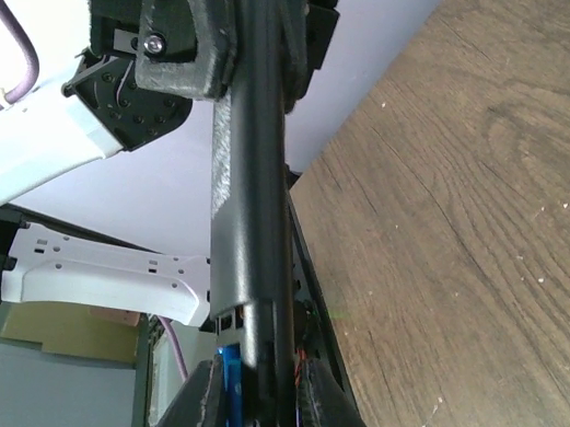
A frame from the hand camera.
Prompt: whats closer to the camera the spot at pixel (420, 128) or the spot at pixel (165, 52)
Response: The spot at pixel (165, 52).

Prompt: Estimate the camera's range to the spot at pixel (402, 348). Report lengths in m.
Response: 0.413 metres.

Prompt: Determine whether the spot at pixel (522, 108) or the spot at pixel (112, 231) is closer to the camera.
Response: The spot at pixel (522, 108).

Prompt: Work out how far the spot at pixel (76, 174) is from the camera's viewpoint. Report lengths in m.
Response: 0.706 metres.

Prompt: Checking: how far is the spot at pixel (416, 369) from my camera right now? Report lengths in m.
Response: 0.392 metres.

